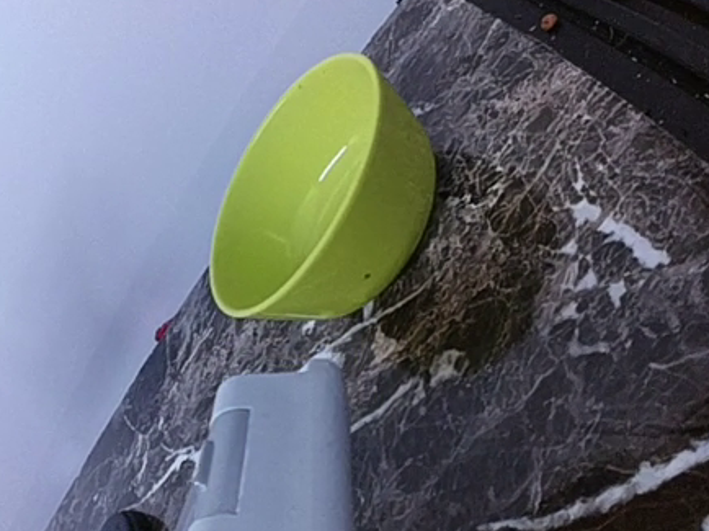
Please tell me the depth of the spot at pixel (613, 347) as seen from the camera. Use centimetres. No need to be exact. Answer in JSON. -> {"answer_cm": 14}
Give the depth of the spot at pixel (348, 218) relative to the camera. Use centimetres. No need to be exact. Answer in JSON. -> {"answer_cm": 17}
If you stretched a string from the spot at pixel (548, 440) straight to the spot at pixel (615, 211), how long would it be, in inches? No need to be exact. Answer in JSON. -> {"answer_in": 3}
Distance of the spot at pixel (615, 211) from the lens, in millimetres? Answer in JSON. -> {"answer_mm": 152}
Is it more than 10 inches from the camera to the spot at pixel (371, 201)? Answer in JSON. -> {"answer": false}
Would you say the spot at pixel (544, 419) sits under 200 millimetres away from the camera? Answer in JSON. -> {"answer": true}
